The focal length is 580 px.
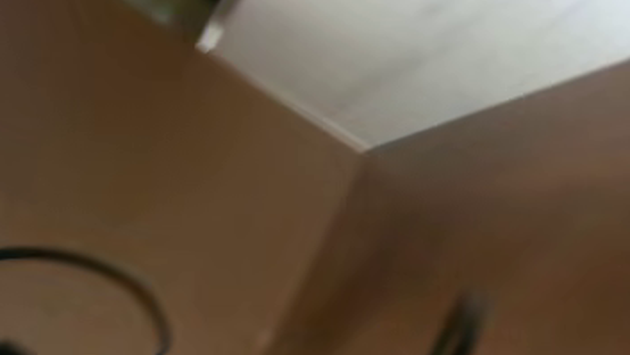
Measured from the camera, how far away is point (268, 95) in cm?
114.1

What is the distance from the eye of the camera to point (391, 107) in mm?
957

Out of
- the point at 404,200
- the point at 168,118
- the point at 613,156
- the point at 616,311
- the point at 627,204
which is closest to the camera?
the point at 616,311

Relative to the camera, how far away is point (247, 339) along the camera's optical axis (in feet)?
3.489

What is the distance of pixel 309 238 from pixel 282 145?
186mm

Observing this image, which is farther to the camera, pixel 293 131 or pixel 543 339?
pixel 293 131

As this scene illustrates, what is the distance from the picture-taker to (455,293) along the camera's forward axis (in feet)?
2.075

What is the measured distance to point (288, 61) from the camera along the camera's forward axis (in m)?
0.993

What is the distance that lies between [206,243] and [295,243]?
0.547 feet

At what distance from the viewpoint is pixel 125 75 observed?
105.3 centimetres

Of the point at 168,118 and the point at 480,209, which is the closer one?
the point at 480,209

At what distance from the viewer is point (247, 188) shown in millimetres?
1099

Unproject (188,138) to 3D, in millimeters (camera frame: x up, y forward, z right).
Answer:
(70, 1074, -224)

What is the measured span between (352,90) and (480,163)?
302mm

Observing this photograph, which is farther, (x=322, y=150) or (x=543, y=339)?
(x=322, y=150)

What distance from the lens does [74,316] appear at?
3.194ft

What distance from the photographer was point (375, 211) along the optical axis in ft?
3.188

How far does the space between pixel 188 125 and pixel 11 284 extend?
14.96 inches

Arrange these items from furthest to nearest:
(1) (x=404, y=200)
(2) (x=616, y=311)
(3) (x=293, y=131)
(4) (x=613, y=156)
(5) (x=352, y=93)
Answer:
(3) (x=293, y=131) → (5) (x=352, y=93) → (1) (x=404, y=200) → (4) (x=613, y=156) → (2) (x=616, y=311)

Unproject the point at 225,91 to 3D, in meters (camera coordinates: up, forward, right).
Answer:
(0.160, 1.114, -0.164)

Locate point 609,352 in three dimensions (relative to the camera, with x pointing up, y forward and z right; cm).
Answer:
(-13.1, 41.0, 22.1)

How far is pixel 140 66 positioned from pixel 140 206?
24.7 cm

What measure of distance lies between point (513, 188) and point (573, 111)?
107 mm
